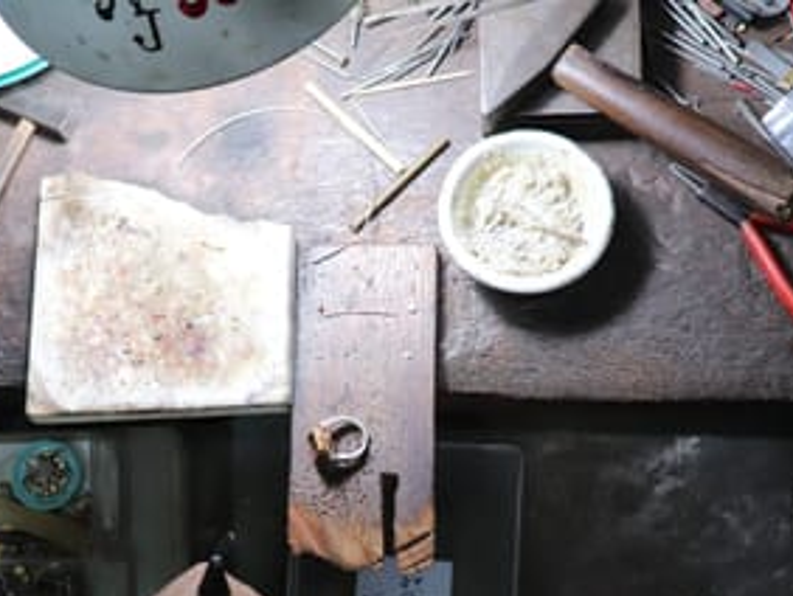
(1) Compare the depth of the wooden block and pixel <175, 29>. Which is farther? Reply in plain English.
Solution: The wooden block, I'd say.
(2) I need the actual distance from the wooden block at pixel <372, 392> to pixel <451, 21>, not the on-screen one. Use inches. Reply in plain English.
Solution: Roughly 7.9 inches in a straight line.
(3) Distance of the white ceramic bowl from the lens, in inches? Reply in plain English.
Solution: About 34.5 inches from the camera.
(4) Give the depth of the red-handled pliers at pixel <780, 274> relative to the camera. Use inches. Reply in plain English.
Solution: Approximately 34.5 inches.
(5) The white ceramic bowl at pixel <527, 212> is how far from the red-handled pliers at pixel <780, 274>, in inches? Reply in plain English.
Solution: approx 5.0 inches
